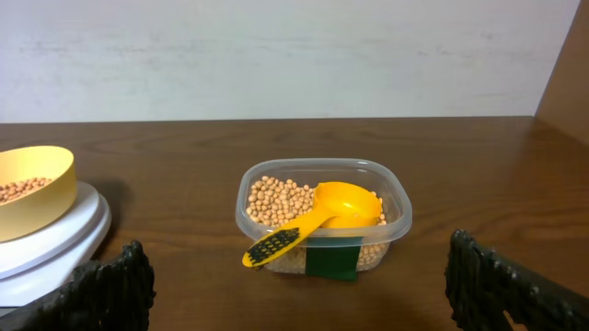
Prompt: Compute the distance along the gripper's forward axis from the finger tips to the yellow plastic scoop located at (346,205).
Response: approx. 16.0 cm

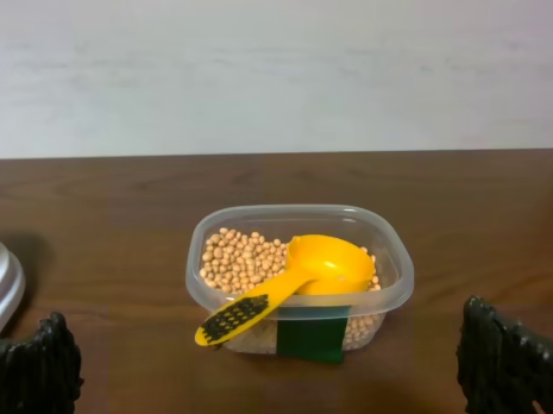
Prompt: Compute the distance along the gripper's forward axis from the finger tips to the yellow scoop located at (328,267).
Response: approx. 15.8 cm

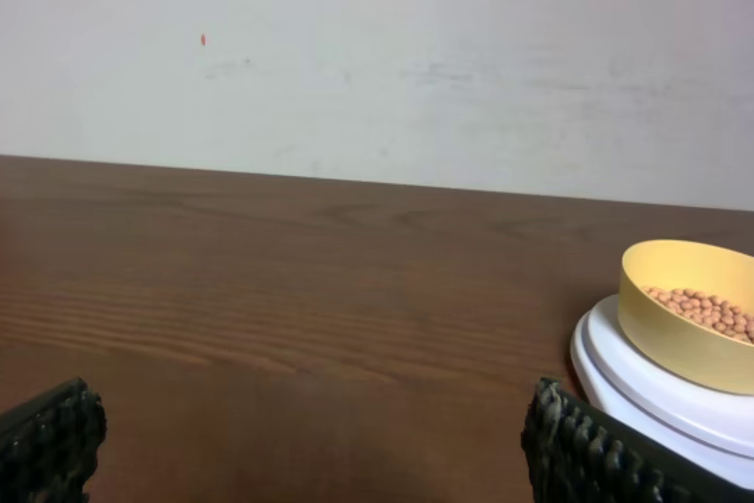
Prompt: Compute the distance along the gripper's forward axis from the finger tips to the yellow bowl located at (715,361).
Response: approx. 13.0 cm

